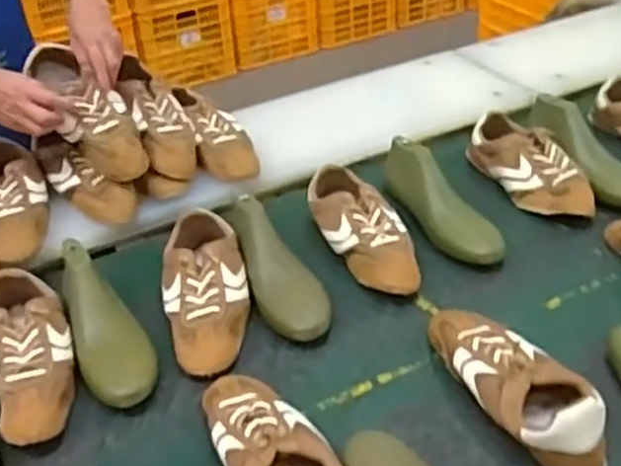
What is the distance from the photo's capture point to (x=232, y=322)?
3.217ft

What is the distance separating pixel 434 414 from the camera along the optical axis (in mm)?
859

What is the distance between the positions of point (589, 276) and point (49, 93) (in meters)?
0.809

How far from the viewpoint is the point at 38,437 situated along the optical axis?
0.840 meters

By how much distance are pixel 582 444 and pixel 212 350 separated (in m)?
0.431

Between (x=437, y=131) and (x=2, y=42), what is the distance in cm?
74.2

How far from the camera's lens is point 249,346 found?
3.225 feet

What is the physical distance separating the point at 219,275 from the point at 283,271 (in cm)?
8.5

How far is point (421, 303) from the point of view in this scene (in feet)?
3.358

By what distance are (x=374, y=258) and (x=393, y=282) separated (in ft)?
0.152

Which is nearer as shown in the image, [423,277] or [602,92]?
[423,277]

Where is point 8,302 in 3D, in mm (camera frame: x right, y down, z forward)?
(-396, 91, 1005)

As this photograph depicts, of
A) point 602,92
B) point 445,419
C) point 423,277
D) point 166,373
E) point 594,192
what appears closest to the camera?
point 445,419

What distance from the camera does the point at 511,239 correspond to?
1141mm

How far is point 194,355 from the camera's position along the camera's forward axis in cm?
93.6

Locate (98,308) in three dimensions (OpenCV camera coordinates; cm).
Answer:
(-26.4, 9.4, 95.8)

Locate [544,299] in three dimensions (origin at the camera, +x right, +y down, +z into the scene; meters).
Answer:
(0.309, 0.088, 1.025)

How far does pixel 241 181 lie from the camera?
3.958 feet

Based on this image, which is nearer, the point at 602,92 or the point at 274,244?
the point at 274,244

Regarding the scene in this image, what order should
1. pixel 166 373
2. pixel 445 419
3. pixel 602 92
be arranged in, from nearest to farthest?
pixel 445 419, pixel 166 373, pixel 602 92

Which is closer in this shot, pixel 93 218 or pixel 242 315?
pixel 242 315

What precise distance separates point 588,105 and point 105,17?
0.882 m

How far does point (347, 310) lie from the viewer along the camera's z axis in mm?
1035
